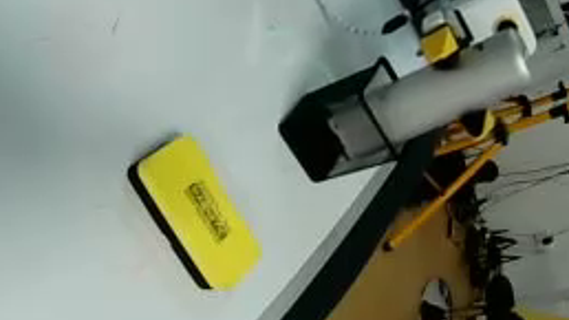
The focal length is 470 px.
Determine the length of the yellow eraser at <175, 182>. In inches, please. About 4.3 inches
